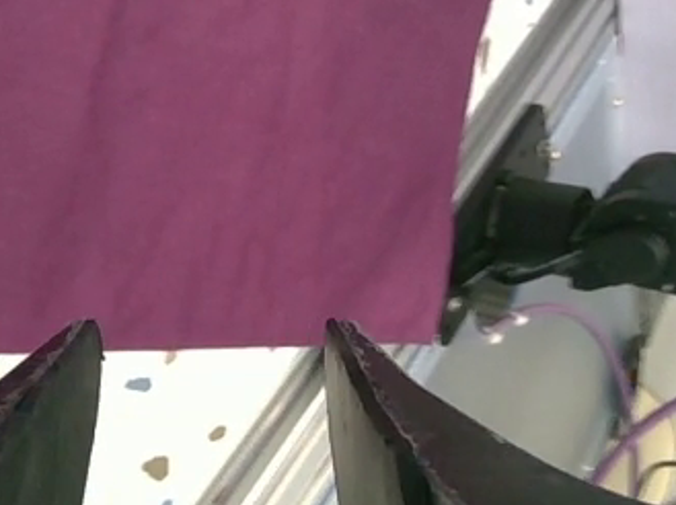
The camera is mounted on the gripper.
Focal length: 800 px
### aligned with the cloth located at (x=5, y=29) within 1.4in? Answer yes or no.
No.

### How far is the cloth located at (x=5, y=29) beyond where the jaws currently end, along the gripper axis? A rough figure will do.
12cm along the approach axis.

